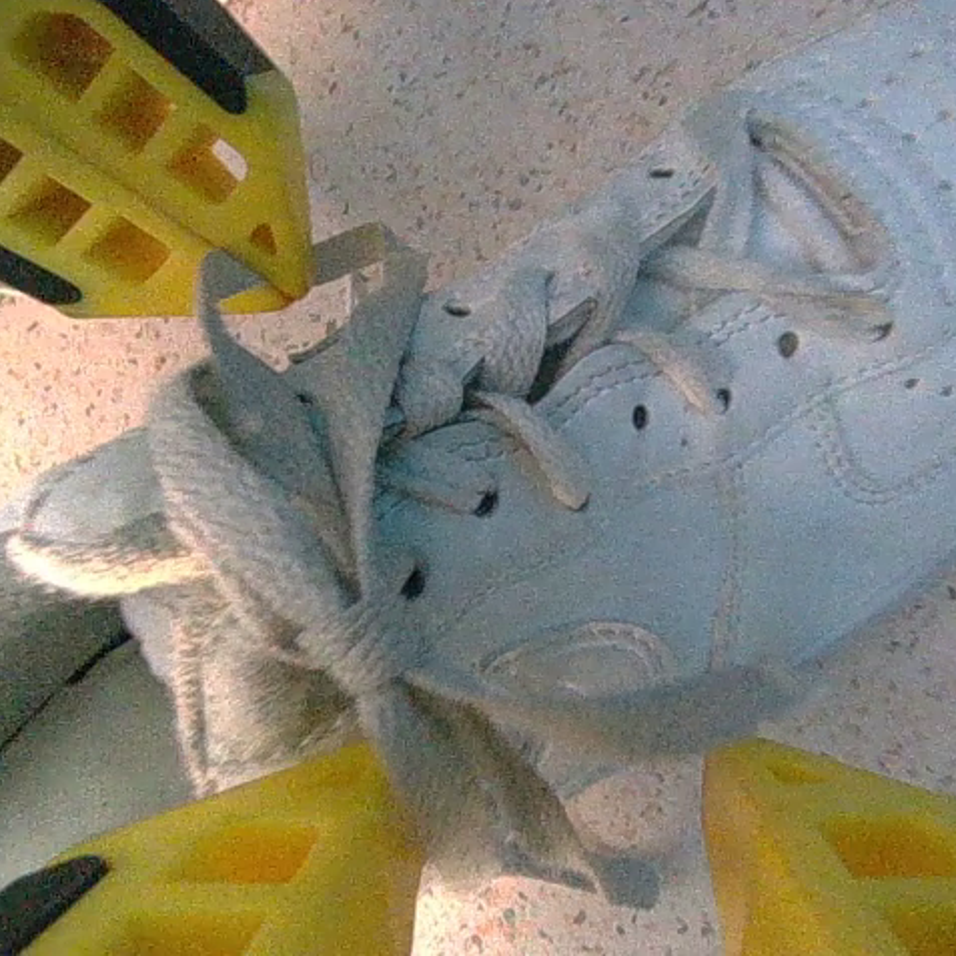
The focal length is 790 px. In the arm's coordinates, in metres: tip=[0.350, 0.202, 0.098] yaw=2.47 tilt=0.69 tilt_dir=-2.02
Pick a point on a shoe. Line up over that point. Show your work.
Shoe: at (586, 486)
Going straight down, the gripper lands at: (564, 774)
Gap right in the image ~ 0.003 m
Gap up in the image ~ 0.035 m
Image right, in the arm's axes = (cos(yaw), sin(yaw)) = (cos(2.47), sin(2.47)) = (-0.783, 0.622)
Image up, in the arm's axes = (-sin(yaw), cos(yaw)) = (-0.622, -0.783)
Move = gap right * image right + gap up * image up = 0.003 * (-0.783, 0.622) + 0.035 * (-0.622, -0.783) = (-0.024, -0.026) m
Target = tip + move = (0.350, 0.202) + (-0.024, -0.026) = (0.326, 0.176) m
Distance to move = sqrt((-0.024)**2 + (-0.026)**2) = 0.035 m
Already lined up (within 0.02 m)? 0.035 >= 0.02, so no
